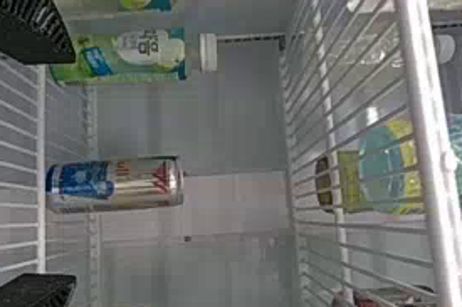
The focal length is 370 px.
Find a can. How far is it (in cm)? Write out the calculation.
Location: (135, 183)
Endpoints: (46, 190), (181, 180)
Size in the image = sqrt((181 - 46)**2 + (190 - 180)**2) = 135 px
True size ~ 13.1 cm
Distance = focal length * true size / size in the image = 370 * 13.1 / 135 = 35.9 cm
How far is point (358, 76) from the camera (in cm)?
38.6
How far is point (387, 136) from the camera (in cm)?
23.5
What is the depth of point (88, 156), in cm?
51.3
